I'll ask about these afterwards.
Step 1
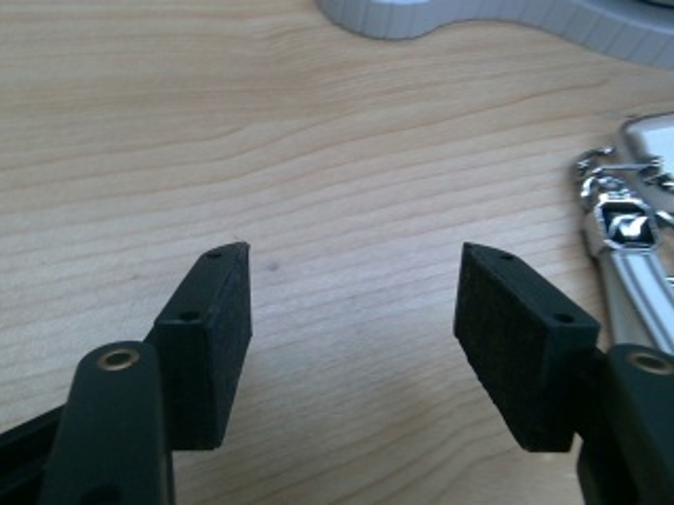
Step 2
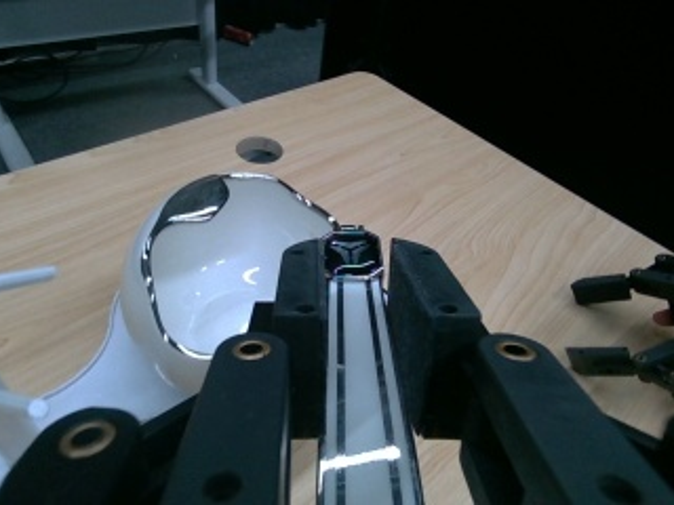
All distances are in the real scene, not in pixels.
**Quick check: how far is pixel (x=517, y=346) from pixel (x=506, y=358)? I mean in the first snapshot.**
Around 0.5 cm.

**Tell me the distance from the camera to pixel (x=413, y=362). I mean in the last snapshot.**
It's 8.4 cm away.

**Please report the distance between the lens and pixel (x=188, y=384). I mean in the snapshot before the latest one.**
Around 7.3 cm.

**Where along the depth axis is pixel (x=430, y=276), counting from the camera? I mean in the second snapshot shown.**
Estimated at 9.0 cm.

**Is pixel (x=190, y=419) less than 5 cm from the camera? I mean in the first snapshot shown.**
no

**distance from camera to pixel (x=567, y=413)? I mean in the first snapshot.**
Estimated at 7.7 cm.

